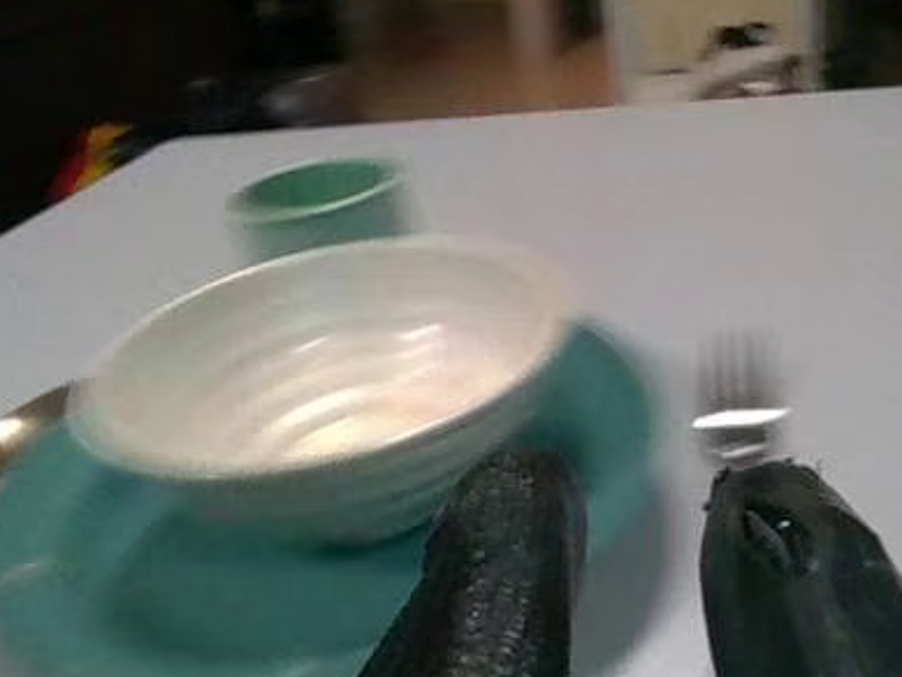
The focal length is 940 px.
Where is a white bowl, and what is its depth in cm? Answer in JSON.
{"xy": [318, 392], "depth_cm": 34.3}
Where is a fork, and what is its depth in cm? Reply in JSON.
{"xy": [740, 413], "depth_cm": 37.9}
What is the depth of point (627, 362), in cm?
35.1
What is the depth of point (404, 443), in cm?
25.5
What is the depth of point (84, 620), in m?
0.294
